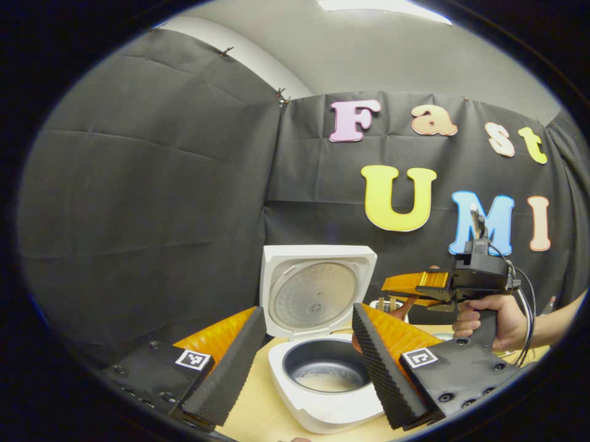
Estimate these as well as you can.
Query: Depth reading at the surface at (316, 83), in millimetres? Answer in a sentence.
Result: Its depth is about 2172 millimeters.
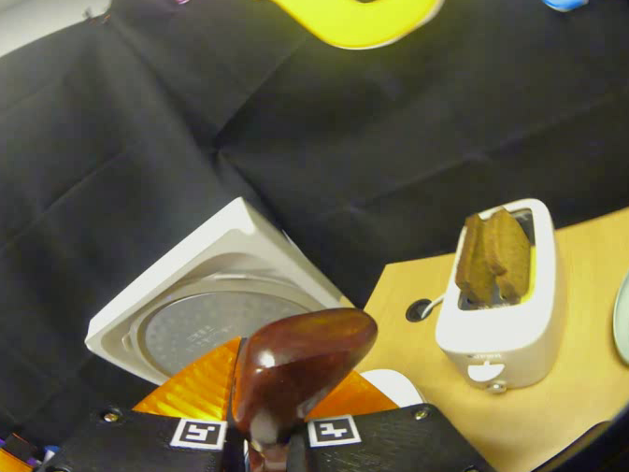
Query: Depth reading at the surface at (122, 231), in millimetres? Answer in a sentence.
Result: Its depth is about 779 millimeters.
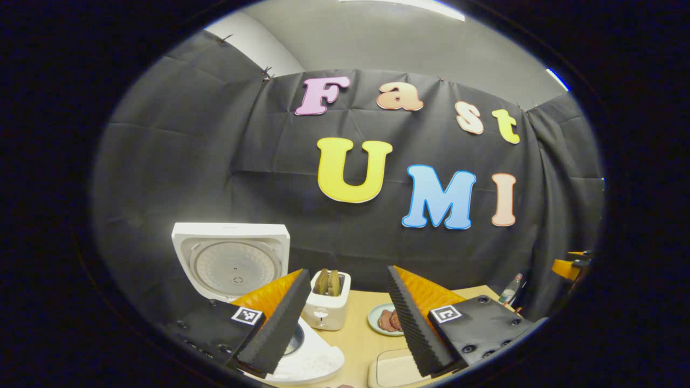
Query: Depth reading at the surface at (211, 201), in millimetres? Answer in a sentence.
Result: Its depth is about 709 millimeters.
